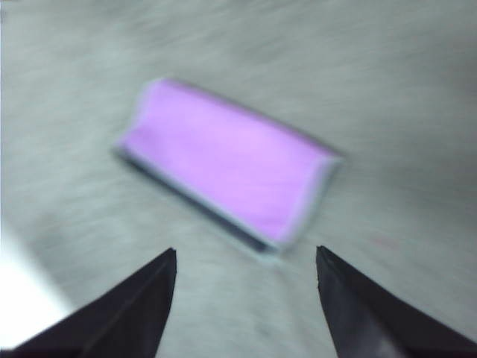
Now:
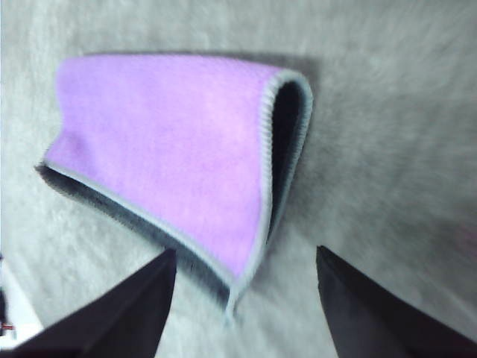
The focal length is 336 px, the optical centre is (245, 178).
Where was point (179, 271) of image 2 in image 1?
[224, 237]
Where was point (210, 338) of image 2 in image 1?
[235, 277]
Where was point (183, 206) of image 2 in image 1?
[239, 201]
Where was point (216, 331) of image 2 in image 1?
[241, 274]
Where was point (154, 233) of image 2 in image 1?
[207, 212]
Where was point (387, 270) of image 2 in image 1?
[348, 249]
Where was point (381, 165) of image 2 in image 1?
[355, 206]
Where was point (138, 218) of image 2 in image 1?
[195, 200]
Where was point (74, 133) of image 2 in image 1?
[149, 132]
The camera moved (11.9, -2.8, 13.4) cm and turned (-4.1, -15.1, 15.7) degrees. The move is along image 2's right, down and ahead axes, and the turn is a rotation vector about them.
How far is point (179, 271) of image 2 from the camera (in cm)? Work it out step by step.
Same point in image 1: (224, 237)
Lens distortion: small
With the camera's turn undone = (224, 237) rotated by (4.1, 15.1, -15.7) degrees = (326, 205)
Disparity in x = 326 - 179 = 147 px
Pixels from centre = 326 - 245 = 81 px
Depth = (focal length × move right - pixels from centre × move ahead) / disparity = (336 × 11.9 - 81 × 13.4) / 147 = (3998.4 - 1085.4) / 147 = 2913 / 147 = 19.8 cm
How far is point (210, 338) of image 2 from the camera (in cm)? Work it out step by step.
Same point in image 1: (235, 277)
Lens distortion: small
With the camera's turn undone = (235, 277) rotated by (4.1, 15.1, -15.7) degrees = (348, 241)
Disparity in x = 348 - 210 = 138 px
Pixels from centre = 348 - 245 = 103 px
Depth = (focal length × move right - pixels from centre × move ahead) / disparity = (336 × 11.9 - 103 × 13.4) / 138 = (3998.4 - 1380.2) / 138 = 2618.2 / 138 = 19.0 cm
